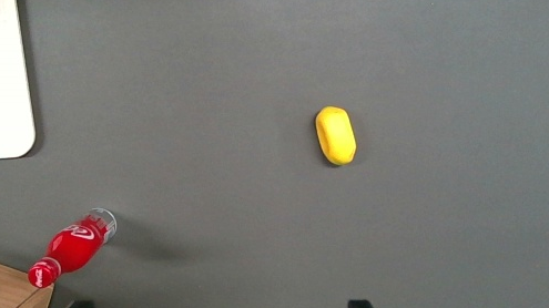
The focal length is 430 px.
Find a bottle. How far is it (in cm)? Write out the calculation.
Position in the image: (74, 245)
Edge pixels: (57, 234), (86, 263)
Span in pixels = sqrt((86 - 57)^2 + (263 - 234)^2) = 41 px
True span: about 5.2 cm
Depth = focal length * true span / span in pixels = 430 * 5.2 / 41 = 54.5 cm
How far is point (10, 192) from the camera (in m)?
0.627
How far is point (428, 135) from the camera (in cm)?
62.4
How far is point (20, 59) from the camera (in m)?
0.595
